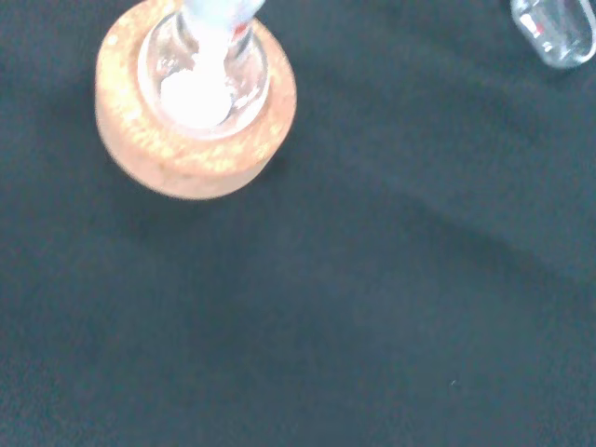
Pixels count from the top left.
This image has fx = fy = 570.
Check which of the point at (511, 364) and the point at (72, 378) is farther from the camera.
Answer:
The point at (511, 364), I'd say.
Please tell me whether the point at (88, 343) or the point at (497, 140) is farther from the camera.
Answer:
the point at (497, 140)
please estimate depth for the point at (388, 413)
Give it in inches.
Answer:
Maybe 9.6 inches.
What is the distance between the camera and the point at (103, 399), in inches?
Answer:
8.2 inches.
